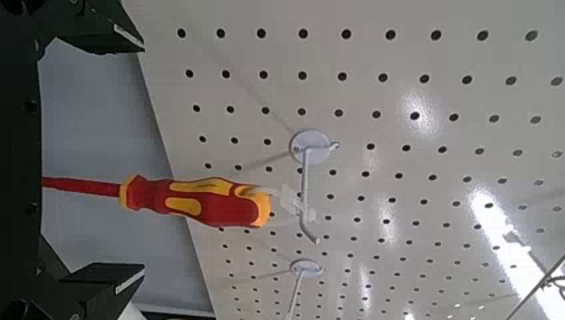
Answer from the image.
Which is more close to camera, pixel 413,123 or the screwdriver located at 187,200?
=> The screwdriver located at 187,200.
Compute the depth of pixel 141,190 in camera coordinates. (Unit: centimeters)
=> ~18.5cm.
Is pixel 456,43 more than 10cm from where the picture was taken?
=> Yes.
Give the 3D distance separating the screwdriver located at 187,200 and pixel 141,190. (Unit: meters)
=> ~0.034m.
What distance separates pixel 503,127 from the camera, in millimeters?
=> ~219mm.
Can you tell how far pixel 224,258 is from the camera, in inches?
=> ~13.9in.
